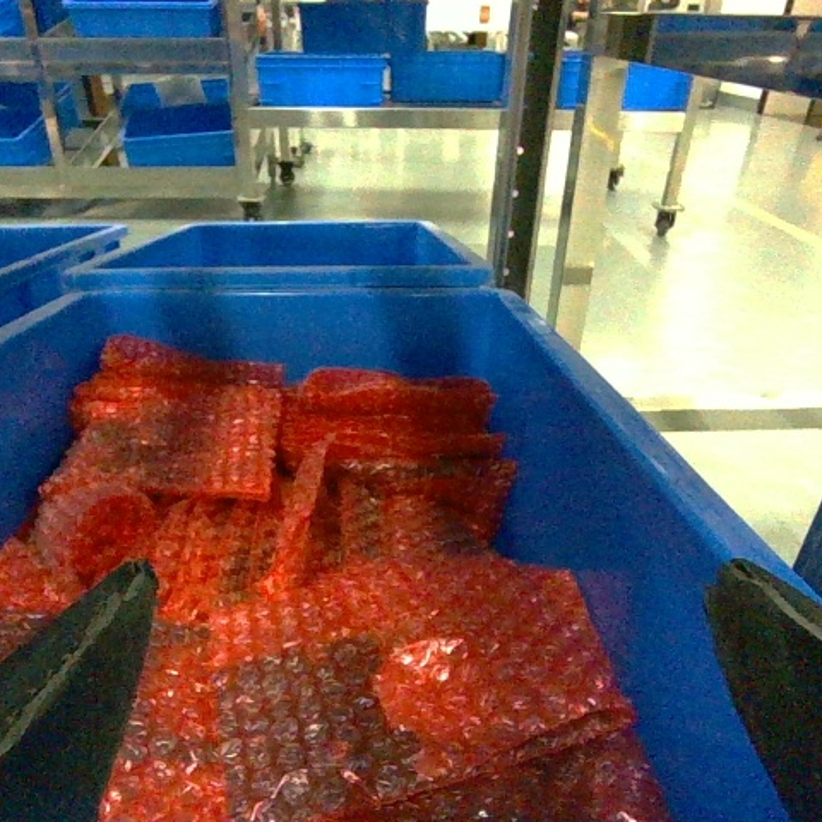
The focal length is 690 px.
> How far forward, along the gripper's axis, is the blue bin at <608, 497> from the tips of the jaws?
Close to 6.2in.
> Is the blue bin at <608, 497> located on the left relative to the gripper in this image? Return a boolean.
False
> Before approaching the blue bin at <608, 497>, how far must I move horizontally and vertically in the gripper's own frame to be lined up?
You'd move 3.5in to the right and 3.9in down.
